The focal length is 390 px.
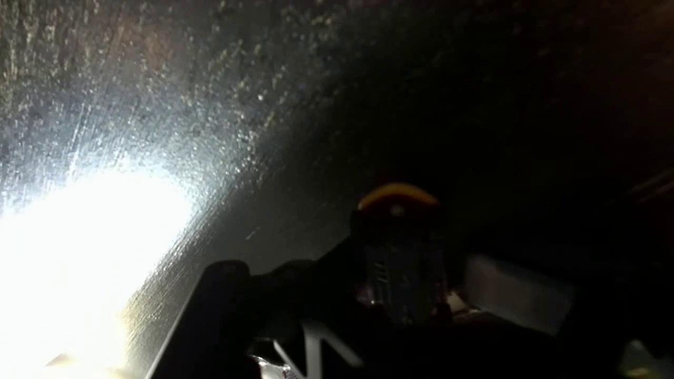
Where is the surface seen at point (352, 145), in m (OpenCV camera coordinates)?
(0.004, -0.016, 0.131)

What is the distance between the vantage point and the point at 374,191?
0.14 meters

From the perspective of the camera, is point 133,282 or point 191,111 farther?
point 133,282

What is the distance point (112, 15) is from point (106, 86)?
2.9 centimetres

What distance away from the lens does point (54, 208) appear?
0.661 feet

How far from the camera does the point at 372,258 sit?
12.7cm

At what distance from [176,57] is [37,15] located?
0.05 m

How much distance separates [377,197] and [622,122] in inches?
2.88

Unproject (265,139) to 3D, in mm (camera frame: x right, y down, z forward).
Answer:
(-27, -19, 139)

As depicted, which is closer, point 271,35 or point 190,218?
point 271,35

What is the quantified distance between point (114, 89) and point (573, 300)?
0.17 meters

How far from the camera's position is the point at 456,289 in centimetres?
15.8

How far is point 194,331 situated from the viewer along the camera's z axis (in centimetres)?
9.3

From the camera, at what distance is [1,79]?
15.5 centimetres

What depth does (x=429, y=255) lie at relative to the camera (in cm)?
12.5

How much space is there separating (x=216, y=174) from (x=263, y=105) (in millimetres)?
41

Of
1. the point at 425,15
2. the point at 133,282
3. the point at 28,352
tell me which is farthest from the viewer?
the point at 28,352

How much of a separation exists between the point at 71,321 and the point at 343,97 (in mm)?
286

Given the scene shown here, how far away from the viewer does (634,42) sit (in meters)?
0.09

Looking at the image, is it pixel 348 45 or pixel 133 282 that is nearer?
pixel 348 45

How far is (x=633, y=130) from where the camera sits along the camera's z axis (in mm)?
106

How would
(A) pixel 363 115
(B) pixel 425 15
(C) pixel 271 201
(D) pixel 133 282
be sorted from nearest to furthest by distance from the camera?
(B) pixel 425 15 < (A) pixel 363 115 < (C) pixel 271 201 < (D) pixel 133 282

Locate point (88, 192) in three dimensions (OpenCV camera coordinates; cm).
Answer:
(-12.1, 0.0, 18.6)
